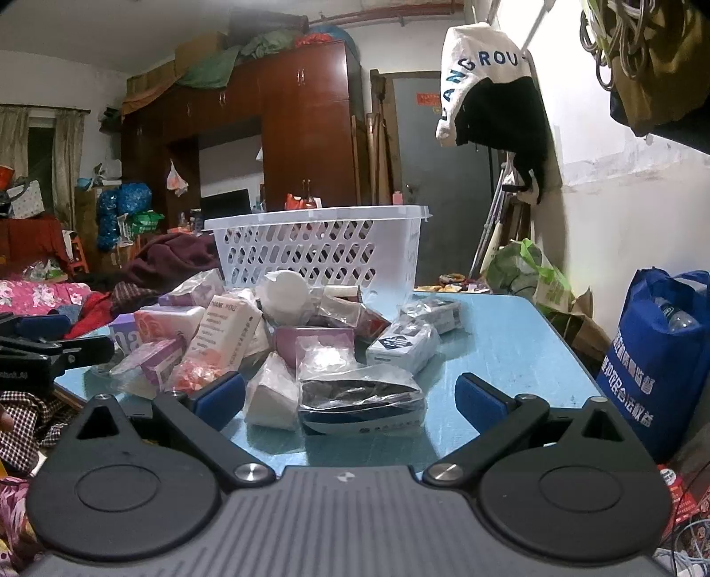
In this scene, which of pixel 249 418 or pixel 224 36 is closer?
pixel 249 418

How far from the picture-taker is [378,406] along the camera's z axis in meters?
0.168

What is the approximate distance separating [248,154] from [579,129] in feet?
9.724

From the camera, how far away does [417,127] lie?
2.451m

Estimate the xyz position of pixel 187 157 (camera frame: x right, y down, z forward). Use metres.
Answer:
(-1.751, -1.474, 2.990)

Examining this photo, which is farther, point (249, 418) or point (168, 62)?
point (168, 62)

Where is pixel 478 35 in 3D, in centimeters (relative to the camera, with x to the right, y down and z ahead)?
(54.2, -111.7, 101.2)

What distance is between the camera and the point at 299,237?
1.188 ft

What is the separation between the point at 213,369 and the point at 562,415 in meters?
0.193

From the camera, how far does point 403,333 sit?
25.8 centimetres

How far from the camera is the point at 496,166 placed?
243.3 cm

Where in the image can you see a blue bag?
(661,351)

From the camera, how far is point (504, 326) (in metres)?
0.337

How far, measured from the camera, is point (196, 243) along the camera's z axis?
1106mm

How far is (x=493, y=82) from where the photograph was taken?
106.1 centimetres

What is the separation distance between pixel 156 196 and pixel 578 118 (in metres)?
3.458

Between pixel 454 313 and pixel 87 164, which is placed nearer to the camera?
pixel 454 313

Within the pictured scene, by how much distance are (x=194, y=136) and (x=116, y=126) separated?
4.548ft

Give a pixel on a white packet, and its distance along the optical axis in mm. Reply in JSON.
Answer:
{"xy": [271, 393], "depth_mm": 182}
